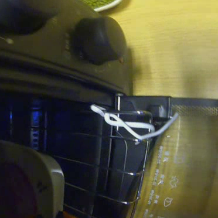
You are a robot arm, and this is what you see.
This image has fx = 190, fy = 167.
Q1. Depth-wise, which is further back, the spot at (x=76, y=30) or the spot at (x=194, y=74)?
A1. The spot at (x=194, y=74)

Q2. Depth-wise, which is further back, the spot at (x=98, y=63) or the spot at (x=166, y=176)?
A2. The spot at (x=166, y=176)

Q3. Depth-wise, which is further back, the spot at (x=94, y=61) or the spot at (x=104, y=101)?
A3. The spot at (x=104, y=101)

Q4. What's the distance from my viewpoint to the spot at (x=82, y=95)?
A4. 121 mm

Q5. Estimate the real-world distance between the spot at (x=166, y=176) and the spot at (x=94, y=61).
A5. 125 mm

